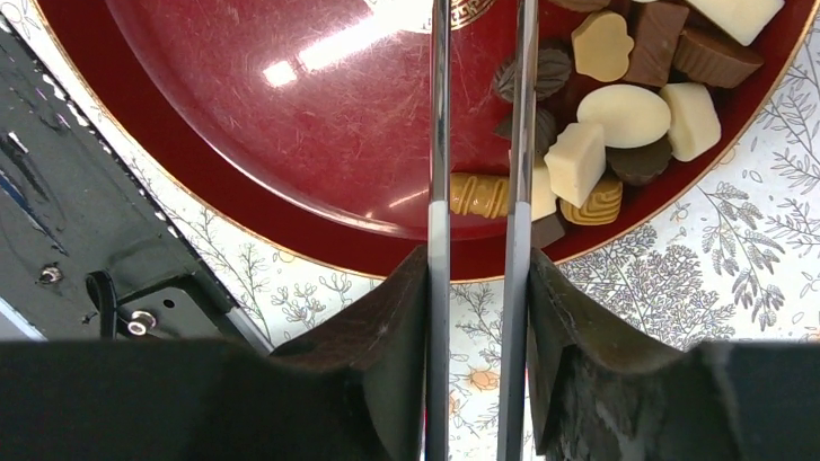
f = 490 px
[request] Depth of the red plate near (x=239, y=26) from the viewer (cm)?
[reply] 21.0 centimeters
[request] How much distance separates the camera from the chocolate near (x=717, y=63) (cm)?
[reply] 19.3 centimeters
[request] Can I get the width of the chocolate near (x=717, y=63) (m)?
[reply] 0.021 meters
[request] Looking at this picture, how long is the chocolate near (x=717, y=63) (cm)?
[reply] 3.2 centimeters
